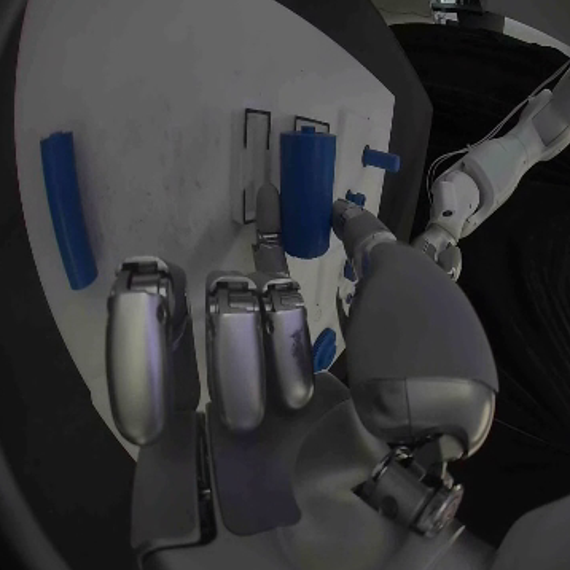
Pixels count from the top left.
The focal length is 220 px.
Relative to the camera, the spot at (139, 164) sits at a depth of 8 centimetres.
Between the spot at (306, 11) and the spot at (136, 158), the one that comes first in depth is the spot at (136, 158).
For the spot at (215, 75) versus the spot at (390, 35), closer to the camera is the spot at (215, 75).
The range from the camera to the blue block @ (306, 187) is 11 centimetres.
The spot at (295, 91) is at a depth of 13 centimetres.
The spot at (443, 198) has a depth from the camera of 29 centimetres.
